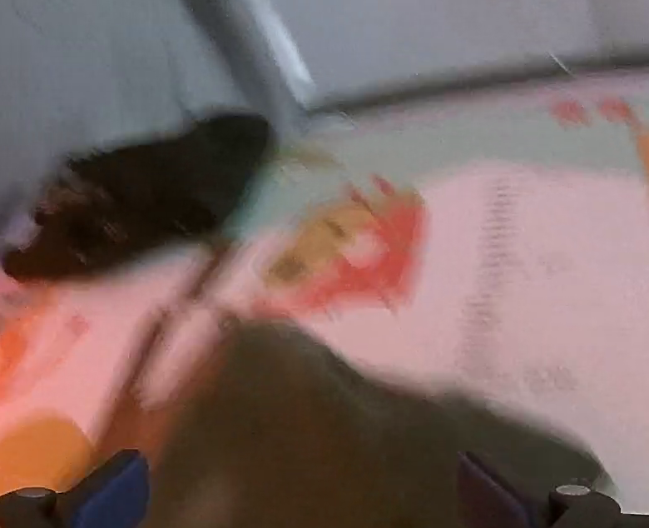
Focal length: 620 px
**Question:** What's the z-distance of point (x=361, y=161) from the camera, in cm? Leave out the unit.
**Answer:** 55.7

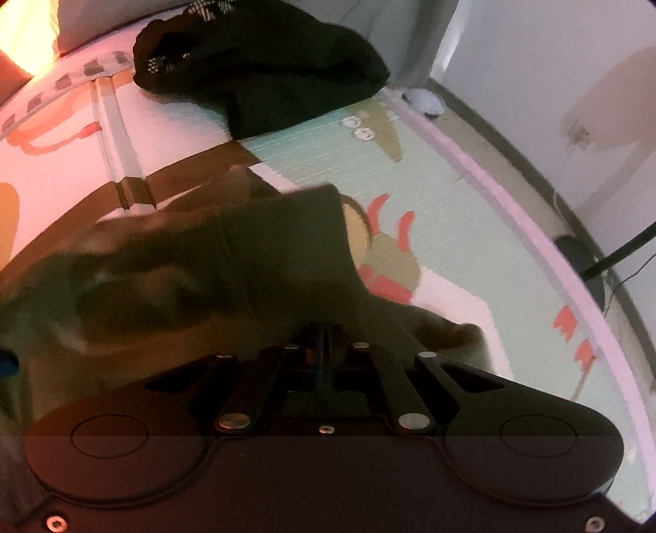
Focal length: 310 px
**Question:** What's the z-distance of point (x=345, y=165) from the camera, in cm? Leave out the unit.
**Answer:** 22.2

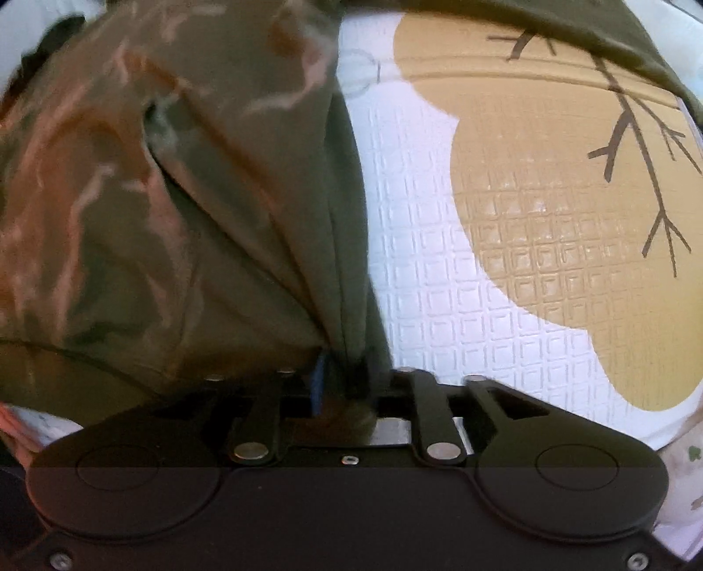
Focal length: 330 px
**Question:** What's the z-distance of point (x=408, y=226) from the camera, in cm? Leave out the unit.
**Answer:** 19.4

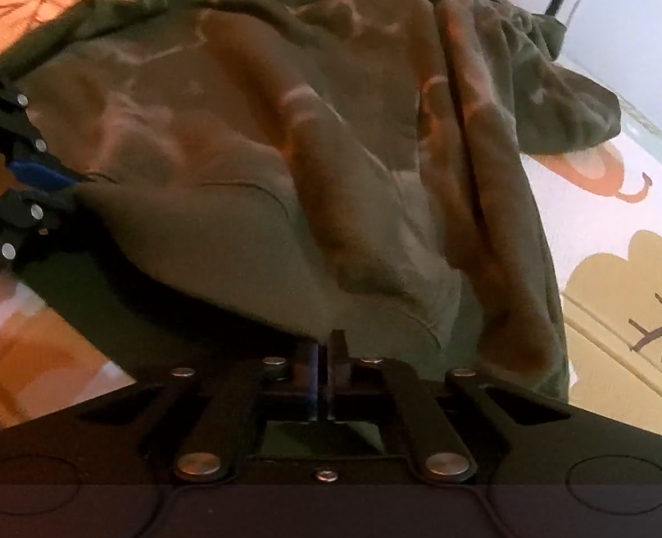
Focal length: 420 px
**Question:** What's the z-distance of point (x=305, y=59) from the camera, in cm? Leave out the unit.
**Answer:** 33.2

